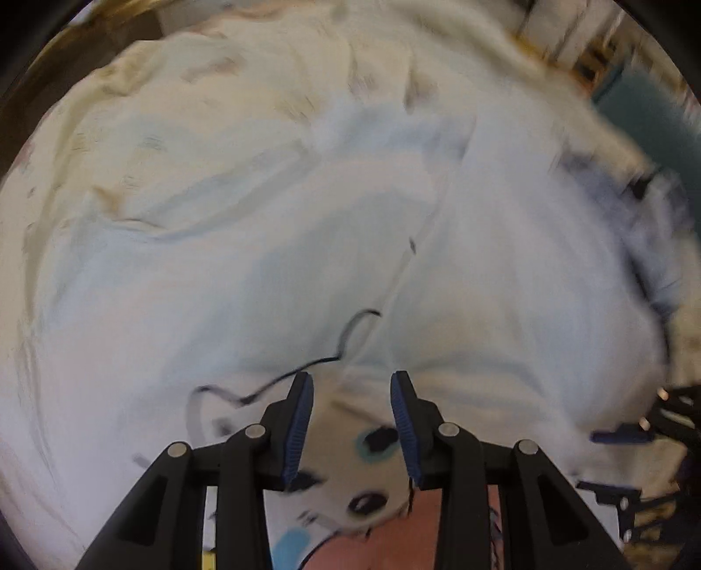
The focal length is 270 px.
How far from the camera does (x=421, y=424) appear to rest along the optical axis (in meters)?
0.081

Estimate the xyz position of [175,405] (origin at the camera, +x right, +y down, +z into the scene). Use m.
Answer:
(-0.122, 0.071, 0.149)

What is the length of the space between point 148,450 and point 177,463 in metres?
0.139

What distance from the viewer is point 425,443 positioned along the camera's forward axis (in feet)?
0.235

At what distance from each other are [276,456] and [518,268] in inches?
8.28

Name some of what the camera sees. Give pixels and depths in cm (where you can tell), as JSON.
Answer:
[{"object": "cream bedsheet", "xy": [175, 132]}, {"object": "white T-shirt", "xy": [504, 307], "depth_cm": 18.1}]

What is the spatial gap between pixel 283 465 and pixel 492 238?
0.210m

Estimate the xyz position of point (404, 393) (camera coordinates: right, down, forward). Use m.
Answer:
(0.020, 0.034, 0.098)

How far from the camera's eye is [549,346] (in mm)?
175

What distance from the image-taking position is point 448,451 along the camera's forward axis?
67 millimetres

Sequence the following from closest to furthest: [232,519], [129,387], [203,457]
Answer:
[232,519] → [203,457] → [129,387]

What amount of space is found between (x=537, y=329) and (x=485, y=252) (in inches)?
2.95

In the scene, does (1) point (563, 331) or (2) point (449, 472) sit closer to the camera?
(2) point (449, 472)

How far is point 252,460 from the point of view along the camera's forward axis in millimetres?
63

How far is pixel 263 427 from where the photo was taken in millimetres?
76

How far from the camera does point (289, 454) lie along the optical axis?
2.80 inches

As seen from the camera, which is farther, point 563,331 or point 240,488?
point 563,331

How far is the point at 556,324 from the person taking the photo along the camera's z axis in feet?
0.586
